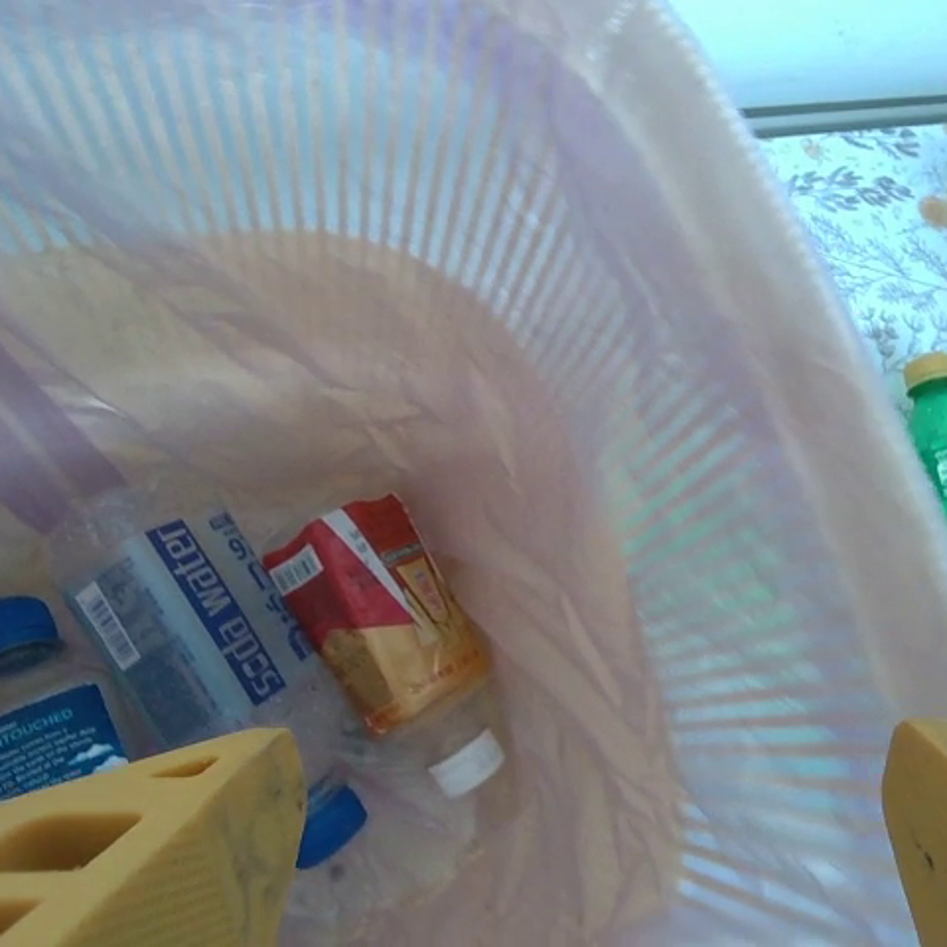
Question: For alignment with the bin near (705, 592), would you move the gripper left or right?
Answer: right

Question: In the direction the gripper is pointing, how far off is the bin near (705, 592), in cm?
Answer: about 5.8 centimetres

